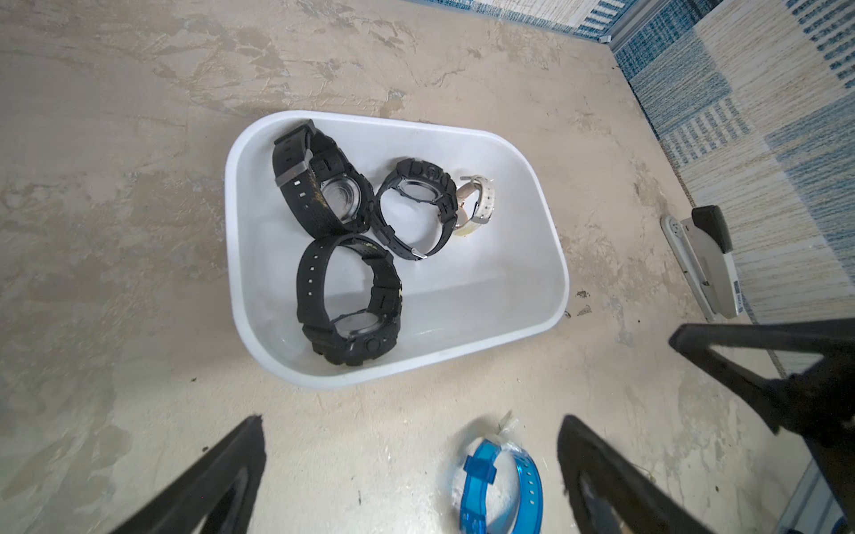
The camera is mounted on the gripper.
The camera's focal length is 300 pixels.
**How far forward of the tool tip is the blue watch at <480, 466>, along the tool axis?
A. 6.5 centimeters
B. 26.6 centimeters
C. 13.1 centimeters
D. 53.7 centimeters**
A

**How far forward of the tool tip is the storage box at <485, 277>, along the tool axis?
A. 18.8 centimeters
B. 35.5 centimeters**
A

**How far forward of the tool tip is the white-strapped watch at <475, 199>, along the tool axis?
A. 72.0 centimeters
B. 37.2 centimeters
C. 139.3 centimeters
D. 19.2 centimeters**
D

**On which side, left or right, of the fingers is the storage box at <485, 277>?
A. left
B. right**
B

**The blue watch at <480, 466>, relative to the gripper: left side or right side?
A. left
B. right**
B

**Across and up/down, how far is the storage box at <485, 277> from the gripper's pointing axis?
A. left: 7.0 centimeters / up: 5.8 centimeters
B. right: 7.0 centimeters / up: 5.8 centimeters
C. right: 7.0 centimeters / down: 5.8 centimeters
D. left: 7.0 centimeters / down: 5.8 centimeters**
C

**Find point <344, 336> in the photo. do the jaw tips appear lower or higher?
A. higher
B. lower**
B

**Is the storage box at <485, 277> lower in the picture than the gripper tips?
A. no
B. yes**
A

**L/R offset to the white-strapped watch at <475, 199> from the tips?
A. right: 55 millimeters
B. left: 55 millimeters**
A

